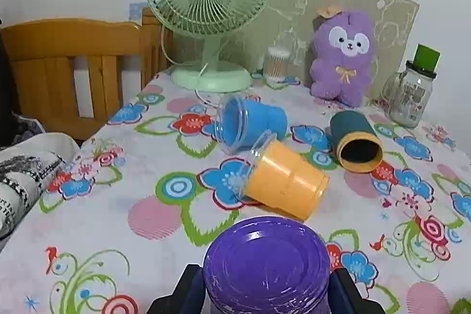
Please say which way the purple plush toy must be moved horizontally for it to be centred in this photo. left
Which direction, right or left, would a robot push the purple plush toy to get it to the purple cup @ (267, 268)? left
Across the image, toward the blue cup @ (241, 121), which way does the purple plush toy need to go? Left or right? left
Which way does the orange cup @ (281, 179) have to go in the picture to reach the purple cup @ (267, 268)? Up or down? down
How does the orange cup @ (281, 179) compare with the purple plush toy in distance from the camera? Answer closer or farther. closer
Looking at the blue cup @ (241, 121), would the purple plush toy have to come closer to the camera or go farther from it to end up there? closer
